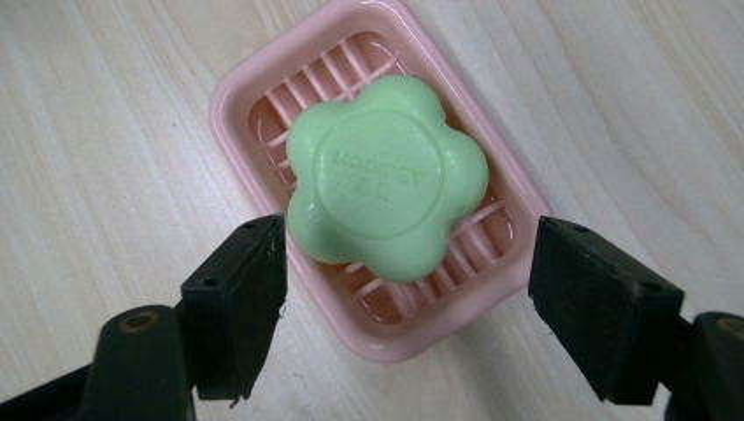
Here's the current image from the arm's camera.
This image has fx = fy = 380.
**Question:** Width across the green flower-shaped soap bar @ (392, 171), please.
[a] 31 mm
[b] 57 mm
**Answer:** [b]

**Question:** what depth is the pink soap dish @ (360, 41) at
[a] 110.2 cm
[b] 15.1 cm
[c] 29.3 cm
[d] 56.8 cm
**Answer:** [b]

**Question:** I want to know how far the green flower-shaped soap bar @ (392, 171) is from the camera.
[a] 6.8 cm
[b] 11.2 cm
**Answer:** [b]

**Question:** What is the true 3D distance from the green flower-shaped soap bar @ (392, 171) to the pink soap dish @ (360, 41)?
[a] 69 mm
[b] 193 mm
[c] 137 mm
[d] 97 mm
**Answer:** [a]

